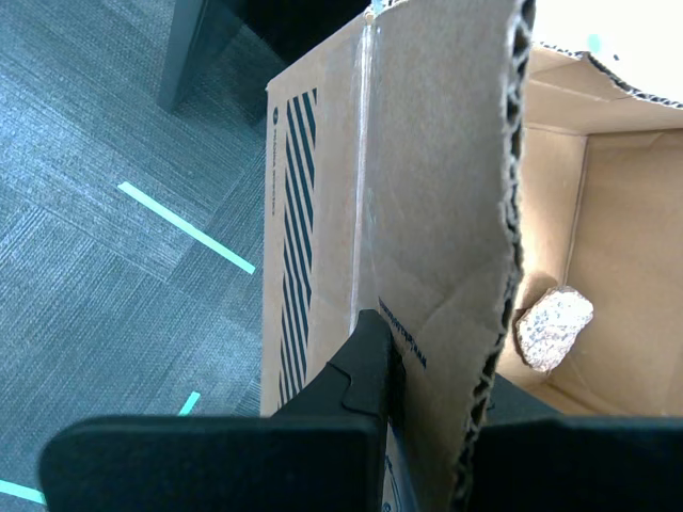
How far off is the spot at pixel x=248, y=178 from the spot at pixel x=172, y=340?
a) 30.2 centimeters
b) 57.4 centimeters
a)
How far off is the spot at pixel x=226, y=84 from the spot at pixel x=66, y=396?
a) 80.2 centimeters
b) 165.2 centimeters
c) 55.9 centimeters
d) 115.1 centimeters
c)
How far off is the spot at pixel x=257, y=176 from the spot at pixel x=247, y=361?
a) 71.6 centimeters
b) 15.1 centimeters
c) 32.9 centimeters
c)
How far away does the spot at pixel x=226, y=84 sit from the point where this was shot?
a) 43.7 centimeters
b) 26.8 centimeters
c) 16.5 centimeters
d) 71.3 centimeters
d)
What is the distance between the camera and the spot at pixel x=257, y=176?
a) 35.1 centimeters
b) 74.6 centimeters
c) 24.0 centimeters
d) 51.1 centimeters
b)
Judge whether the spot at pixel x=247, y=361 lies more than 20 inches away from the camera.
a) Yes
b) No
a)
